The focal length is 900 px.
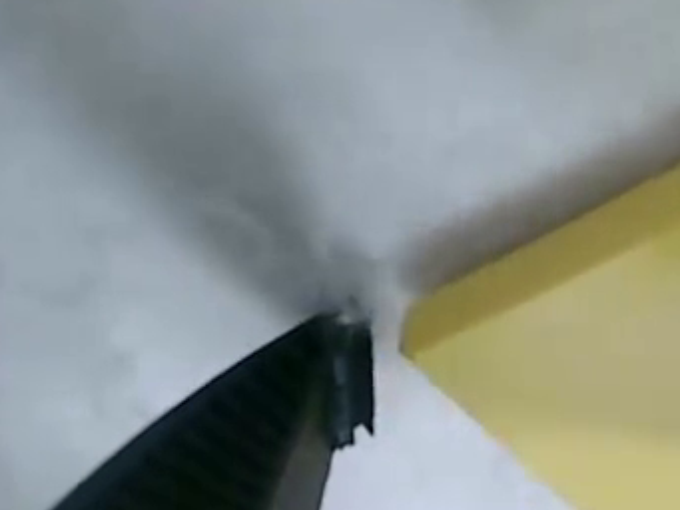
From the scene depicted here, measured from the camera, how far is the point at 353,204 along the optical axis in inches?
4.16

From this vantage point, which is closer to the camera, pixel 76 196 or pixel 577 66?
pixel 577 66

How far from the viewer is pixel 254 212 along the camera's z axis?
11.0cm

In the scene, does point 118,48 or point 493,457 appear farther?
point 493,457

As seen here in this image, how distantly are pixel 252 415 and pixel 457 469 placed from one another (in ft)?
0.140

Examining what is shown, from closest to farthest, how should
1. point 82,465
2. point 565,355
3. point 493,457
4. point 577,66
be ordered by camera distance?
point 577,66 → point 565,355 → point 493,457 → point 82,465

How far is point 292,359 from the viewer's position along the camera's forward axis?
0.373 feet

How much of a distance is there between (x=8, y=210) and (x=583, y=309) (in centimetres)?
7.3

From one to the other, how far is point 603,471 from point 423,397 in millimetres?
27

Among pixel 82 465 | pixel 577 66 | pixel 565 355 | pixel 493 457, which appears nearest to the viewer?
pixel 577 66

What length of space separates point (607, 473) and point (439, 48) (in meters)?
0.067

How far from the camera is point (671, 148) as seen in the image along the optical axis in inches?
3.61

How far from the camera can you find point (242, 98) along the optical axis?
0.326ft

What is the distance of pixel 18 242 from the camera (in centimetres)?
12.1

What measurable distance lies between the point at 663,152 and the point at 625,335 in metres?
0.025

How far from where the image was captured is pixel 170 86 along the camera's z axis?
0.100 meters

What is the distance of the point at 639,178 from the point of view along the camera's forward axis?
95 mm

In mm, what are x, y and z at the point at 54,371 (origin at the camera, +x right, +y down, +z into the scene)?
(-42, 17, 138)

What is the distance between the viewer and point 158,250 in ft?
0.384

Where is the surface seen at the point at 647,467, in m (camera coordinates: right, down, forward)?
(0.042, 0.029, 0.122)

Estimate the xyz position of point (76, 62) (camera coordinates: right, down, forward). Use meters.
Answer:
(-0.029, -0.021, 0.101)
